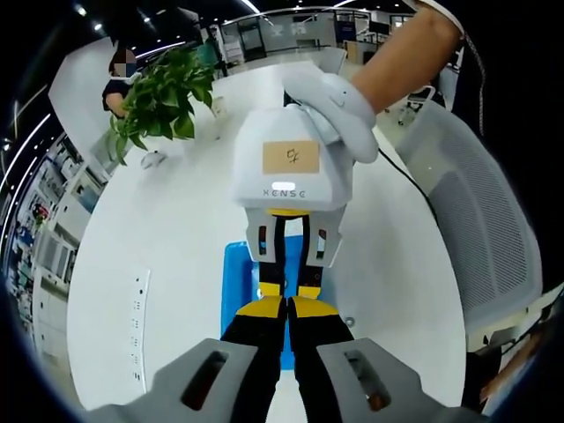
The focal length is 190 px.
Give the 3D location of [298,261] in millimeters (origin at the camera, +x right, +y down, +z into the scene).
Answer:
(18, 73, 273)

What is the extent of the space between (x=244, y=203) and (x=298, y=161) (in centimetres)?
3.3

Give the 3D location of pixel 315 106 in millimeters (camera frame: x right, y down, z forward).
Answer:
(14, -51, 79)

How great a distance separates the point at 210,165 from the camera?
18.02 inches

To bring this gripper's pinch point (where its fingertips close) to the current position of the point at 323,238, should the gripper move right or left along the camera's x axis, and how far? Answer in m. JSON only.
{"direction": "right", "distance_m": 0.029}

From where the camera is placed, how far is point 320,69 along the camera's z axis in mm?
977

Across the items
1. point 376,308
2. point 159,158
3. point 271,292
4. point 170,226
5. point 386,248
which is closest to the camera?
point 271,292

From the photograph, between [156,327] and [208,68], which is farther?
[208,68]

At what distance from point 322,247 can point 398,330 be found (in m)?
0.19

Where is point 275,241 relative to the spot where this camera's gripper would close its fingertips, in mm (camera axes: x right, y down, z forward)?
(-13, -33, 49)

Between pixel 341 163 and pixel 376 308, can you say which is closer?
pixel 341 163

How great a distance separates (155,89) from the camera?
31.3 cm

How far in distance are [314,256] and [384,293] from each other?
15.4 centimetres

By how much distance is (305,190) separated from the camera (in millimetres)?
83

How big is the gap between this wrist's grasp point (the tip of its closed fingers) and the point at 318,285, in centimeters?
5.6

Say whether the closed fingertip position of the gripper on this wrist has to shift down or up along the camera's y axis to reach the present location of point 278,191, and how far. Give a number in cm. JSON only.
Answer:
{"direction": "up", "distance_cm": 6.8}

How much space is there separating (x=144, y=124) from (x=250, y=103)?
0.46 m

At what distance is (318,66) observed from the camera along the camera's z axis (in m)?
1.01

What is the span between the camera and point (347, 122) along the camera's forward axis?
0.246 ft

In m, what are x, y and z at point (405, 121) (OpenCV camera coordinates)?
(1.420, -1.084, 1.682)

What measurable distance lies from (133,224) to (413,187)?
698 millimetres

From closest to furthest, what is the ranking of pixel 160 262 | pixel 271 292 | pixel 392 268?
pixel 271 292
pixel 392 268
pixel 160 262

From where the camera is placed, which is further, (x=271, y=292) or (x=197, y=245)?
(x=197, y=245)

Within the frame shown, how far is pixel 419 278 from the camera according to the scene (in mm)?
221

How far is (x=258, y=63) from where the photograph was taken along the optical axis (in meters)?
3.85

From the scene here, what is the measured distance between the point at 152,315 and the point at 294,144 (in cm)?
38.1

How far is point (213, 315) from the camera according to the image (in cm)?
24.2
